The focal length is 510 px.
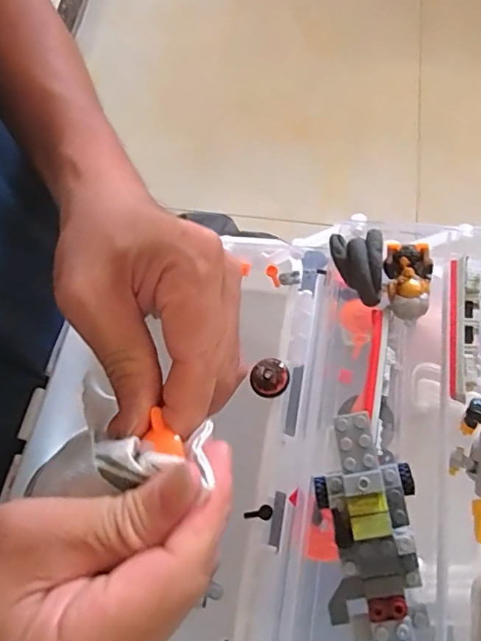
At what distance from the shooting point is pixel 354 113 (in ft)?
4.027

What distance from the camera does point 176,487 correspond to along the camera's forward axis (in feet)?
0.662

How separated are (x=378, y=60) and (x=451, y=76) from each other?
394mm

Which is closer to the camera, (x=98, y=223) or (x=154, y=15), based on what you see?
(x=98, y=223)

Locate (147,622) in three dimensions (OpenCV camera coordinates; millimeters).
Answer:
(-30, 99, 182)

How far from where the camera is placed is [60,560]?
195 millimetres

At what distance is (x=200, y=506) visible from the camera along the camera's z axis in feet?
0.654

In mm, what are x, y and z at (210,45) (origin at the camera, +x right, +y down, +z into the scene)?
(-77, -702, 1260)

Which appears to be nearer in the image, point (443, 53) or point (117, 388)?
point (117, 388)

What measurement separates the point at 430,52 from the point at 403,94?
0.367 meters

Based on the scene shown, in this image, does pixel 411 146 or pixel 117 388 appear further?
pixel 411 146

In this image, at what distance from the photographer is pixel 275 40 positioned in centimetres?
121.7

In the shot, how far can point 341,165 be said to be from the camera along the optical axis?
50.03 inches

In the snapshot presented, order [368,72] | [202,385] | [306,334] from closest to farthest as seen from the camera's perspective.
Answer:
[202,385] < [306,334] < [368,72]

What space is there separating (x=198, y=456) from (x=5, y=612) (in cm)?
7.8

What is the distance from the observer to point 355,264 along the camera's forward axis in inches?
10.09

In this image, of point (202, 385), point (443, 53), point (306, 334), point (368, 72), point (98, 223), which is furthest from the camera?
point (443, 53)

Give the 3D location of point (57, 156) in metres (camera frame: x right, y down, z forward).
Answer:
(-0.100, -0.091, 0.284)

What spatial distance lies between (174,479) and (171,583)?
0.034 metres

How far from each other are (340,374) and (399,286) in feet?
0.226

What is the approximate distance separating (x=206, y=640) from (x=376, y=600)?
0.317ft

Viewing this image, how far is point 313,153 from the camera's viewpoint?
128.9 centimetres

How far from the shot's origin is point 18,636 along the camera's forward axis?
0.586 ft
